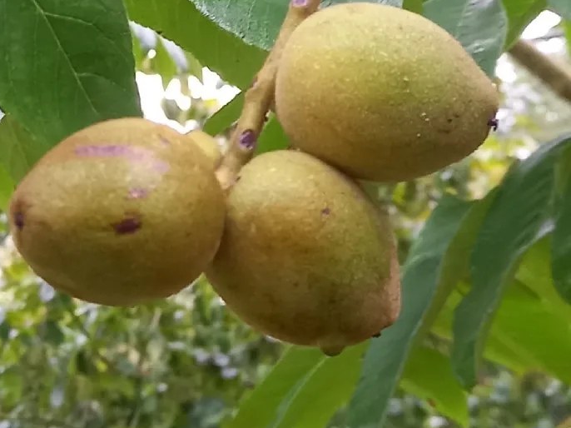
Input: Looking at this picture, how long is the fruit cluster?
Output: approximately 0.111 m
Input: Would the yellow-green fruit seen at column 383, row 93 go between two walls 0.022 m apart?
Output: nope
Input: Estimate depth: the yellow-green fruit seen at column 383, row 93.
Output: approximately 0.317 m
